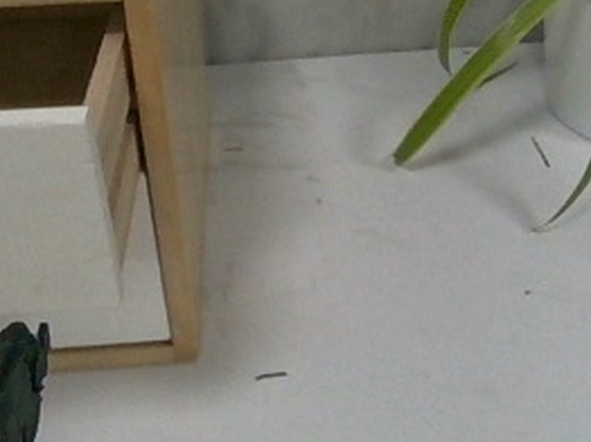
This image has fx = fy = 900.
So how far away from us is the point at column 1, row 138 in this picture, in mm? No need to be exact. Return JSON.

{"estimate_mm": 271}

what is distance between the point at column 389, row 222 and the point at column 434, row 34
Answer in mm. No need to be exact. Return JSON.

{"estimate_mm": 216}

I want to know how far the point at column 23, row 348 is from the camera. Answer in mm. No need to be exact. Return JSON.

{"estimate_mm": 98}

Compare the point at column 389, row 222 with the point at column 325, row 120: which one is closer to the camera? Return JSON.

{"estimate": "point at column 389, row 222"}

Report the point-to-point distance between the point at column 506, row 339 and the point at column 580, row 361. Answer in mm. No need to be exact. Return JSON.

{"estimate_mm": 38}

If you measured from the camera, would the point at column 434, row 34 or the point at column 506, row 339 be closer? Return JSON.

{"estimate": "point at column 506, row 339"}

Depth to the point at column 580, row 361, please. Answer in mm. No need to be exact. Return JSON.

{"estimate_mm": 455}

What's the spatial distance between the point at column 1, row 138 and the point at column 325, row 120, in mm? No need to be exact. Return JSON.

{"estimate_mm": 384}

